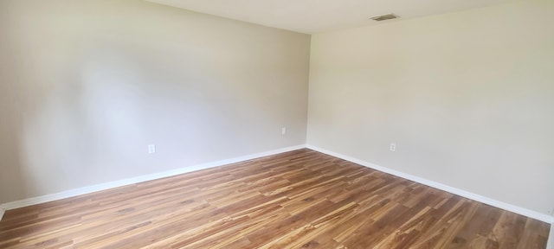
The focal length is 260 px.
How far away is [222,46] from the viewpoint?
344cm

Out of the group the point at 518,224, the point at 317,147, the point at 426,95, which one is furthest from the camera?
the point at 317,147

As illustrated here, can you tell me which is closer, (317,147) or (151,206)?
(151,206)

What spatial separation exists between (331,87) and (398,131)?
1.30m

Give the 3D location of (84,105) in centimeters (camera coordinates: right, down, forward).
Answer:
(-194, -20, 259)

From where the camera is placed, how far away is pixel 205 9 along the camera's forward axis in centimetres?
301

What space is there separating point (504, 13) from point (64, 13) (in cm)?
420

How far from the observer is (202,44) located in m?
3.27

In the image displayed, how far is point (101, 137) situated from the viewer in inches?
107

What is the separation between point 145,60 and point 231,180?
171cm

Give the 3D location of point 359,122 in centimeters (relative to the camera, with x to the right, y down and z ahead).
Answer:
(126, -3, 392)

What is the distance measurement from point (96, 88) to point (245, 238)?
6.99 feet

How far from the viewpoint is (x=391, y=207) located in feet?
8.48

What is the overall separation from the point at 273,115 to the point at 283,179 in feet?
4.20

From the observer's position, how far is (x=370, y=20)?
129 inches

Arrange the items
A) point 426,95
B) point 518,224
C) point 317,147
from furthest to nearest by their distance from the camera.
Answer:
point 317,147, point 426,95, point 518,224

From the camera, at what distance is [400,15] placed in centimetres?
303

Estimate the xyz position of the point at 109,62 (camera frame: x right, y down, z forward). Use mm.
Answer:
(-1737, -642, 2660)

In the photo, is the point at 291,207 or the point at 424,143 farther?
the point at 424,143

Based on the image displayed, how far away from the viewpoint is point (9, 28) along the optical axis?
2186mm

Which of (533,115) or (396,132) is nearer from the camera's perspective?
(533,115)

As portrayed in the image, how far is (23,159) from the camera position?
93.7 inches

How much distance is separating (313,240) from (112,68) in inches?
102
